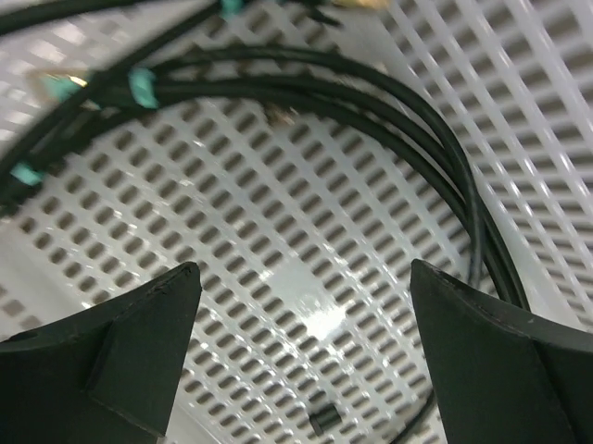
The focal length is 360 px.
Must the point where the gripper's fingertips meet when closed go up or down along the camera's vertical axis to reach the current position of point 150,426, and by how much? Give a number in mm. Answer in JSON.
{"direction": "down", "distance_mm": 40}

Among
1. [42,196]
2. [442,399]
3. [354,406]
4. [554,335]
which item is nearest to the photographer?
[554,335]

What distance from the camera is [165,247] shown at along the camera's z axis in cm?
17.6

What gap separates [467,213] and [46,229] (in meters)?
0.20

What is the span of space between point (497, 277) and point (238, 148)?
0.458 feet

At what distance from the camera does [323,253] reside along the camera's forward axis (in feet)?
0.59

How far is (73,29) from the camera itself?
0.12m

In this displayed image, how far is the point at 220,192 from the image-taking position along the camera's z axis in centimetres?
17.1

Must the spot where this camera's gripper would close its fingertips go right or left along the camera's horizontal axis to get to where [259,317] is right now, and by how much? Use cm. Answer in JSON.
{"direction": "left", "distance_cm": 2.2}

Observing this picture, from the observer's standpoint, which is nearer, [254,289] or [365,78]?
[365,78]

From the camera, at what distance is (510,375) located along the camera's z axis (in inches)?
2.95

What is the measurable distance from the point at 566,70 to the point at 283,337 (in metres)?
0.16

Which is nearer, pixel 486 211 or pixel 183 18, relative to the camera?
pixel 183 18

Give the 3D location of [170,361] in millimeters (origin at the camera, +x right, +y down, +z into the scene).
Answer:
(-43, 45, 117)

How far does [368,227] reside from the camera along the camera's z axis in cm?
17.8

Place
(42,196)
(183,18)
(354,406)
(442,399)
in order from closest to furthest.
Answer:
1. (442,399)
2. (183,18)
3. (42,196)
4. (354,406)

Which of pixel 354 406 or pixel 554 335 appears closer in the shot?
pixel 554 335

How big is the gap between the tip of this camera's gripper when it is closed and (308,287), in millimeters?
37

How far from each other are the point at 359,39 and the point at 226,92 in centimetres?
6.3

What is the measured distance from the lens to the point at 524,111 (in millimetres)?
122

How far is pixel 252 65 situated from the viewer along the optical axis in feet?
0.51

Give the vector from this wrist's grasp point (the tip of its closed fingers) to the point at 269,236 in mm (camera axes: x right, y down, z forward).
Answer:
(-17, -12, 28)

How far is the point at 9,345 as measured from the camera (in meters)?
0.07

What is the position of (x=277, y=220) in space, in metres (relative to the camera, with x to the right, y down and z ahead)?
(-0.012, -0.001, 0.176)

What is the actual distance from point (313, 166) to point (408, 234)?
0.191ft

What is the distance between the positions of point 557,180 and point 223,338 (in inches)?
6.46

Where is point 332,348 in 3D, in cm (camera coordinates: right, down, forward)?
(1.6, 6.7, 19.2)
